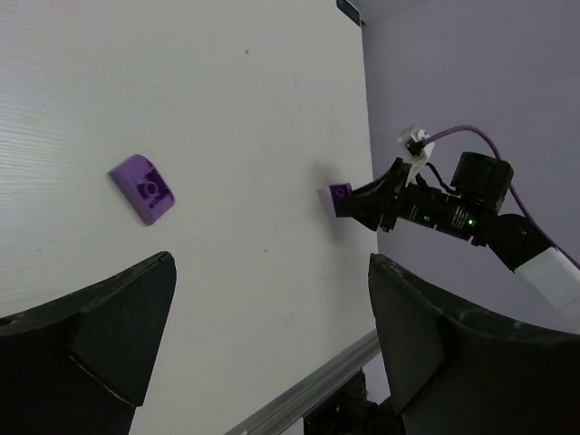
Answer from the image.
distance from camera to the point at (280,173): 52.9cm
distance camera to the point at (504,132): 69.0cm
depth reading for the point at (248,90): 48.1cm
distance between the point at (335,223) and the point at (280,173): 17.3cm
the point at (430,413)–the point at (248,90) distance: 46.3cm
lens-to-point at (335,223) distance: 65.0cm
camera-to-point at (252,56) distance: 49.1cm
